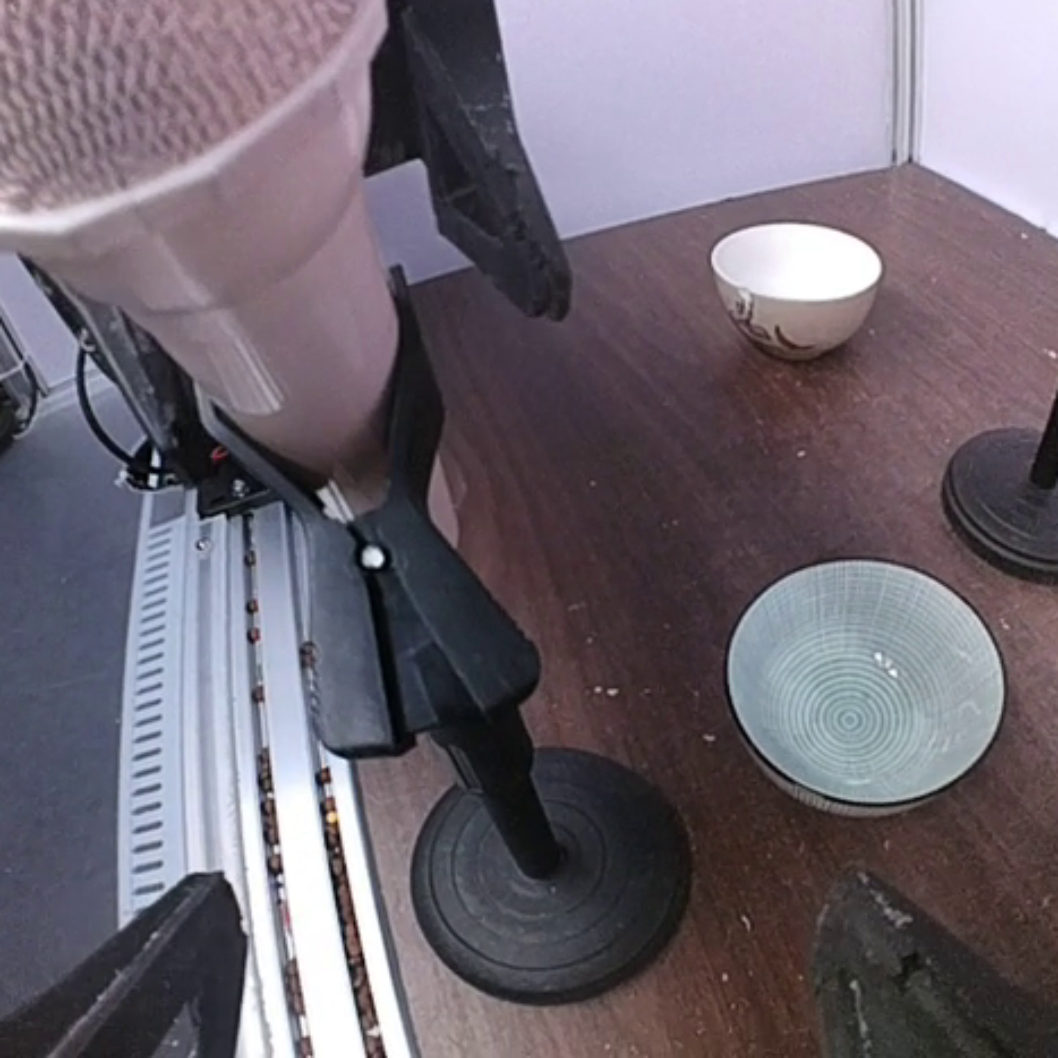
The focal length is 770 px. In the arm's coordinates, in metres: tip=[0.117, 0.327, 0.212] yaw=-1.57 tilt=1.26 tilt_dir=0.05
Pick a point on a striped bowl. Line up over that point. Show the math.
Striped bowl: pixel (866, 683)
Where the gripper would land: below the picture
Offset right in the picture ≈ 0.118 m
Offset up in the picture ≈ 0.141 m
Picture right, in the arm's axes = (cos(yaw), sin(yaw)) = (cos(-1.57), sin(-1.57)) = (0.001, -1.000)
Picture up, in the arm's axes = (-sin(yaw), cos(yaw)) = (1.000, 0.001)
Move = offset right * picture right + offset up * picture up = 0.118 * (0.001, -1.000) + 0.141 * (1.000, 0.001) = (0.141, -0.118) m
Goal = tip + move = (0.117, 0.327) + (0.141, -0.118) = (0.258, 0.209) m
Length of the move = sqrt(0.141^2 + (-0.118)^2) = 0.184 m
Lined up before moving (within 0.02 m)? 0.184 >= 0.02, so no
